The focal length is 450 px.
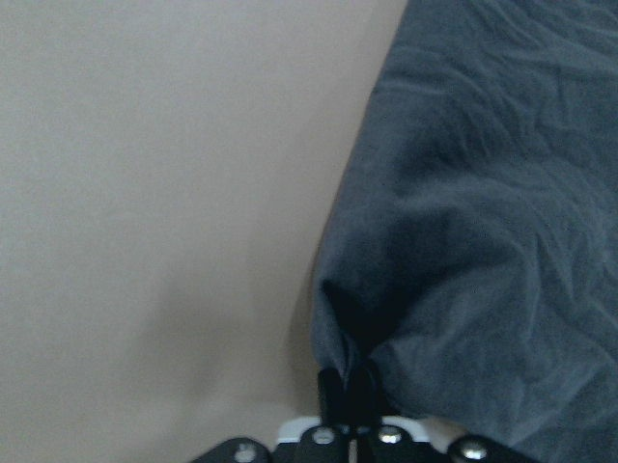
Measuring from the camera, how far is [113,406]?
0.13 metres

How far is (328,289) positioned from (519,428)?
104 mm

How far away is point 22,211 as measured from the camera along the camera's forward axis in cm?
12.7

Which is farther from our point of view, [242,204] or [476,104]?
[476,104]

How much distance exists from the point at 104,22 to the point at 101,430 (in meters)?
0.13

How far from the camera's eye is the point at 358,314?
158 mm

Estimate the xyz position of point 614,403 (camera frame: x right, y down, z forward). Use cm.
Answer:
(13.8, 7.7, 20.1)

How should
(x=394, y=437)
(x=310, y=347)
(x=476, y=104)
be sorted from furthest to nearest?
1. (x=476, y=104)
2. (x=310, y=347)
3. (x=394, y=437)

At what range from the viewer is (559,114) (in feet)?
0.72

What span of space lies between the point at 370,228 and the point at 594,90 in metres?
0.16

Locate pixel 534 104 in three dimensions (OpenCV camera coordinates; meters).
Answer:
(0.106, -0.061, 0.211)

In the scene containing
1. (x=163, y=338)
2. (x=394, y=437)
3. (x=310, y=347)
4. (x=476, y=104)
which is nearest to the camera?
(x=394, y=437)

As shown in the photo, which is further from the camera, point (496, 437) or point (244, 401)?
point (496, 437)

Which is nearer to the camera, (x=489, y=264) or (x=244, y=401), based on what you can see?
(x=244, y=401)

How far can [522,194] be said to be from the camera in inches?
7.68

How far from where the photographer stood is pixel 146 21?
0.15m

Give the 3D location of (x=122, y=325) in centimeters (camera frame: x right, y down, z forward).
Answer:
(-5.6, 2.7, 13.4)

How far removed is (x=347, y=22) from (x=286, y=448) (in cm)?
16.2

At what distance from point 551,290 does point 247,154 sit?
0.466 feet

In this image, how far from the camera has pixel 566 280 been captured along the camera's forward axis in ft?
0.65

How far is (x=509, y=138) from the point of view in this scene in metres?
0.20

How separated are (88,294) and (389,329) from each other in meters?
0.10

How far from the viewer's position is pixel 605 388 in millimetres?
201
